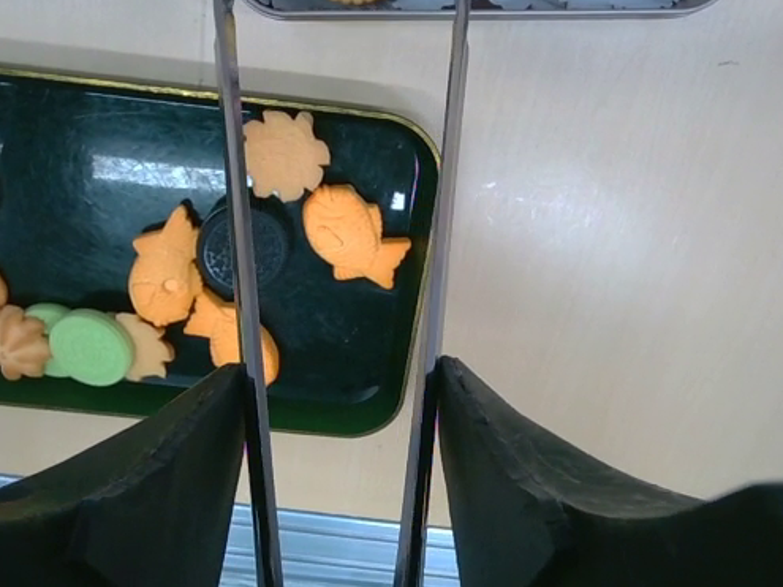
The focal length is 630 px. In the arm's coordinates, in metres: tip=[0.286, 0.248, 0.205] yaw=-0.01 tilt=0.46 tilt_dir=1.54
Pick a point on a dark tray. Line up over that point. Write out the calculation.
Dark tray: pixel (87, 162)
Spot straight below the gripper: (349, 201)
Gap right in the picture ≈ -0.126 m
Gap up in the picture ≈ 0.017 m
Picture right, in the arm's axes = (cos(yaw), sin(yaw)) = (cos(-0.01), sin(-0.01)) = (1.000, -0.010)
Picture up, in the arm's axes = (-sin(yaw), cos(yaw)) = (0.010, 1.000)
Move = gap right · picture right + gap up · picture up = -0.126 · (1.000, -0.010) + 0.017 · (0.010, 1.000) = (-0.126, 0.018) m
Target = tip + move = (0.286, 0.248) + (-0.126, 0.018) = (0.160, 0.266) m
Length of the move = √((-0.126)² + 0.018²) = 0.127 m
Lined up already (within 0.02 m)? 0.127 ≥ 0.02, so no
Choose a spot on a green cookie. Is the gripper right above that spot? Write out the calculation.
Green cookie: pixel (92, 345)
Spot straight below the gripper: (349, 201)
Gap right in the picture ≈ -0.135 m
Gap up in the picture ≈ -0.075 m
Picture right, in the arm's axes = (cos(yaw), sin(yaw)) = (cos(-0.01), sin(-0.01)) = (1.000, -0.010)
Picture up, in the arm's axes = (-sin(yaw), cos(yaw)) = (0.010, 1.000)
Move = gap right · picture right + gap up · picture up = -0.135 · (1.000, -0.010) + (-0.075) · (0.010, 1.000) = (-0.136, -0.074) m
Target = tip + move = (0.286, 0.248) + (-0.136, -0.074) = (0.150, 0.174) m
Length of the move = √((-0.136)² + (-0.074)²) = 0.155 m
Lined up (within 0.02 m)? 0.155 ≥ 0.02, so no
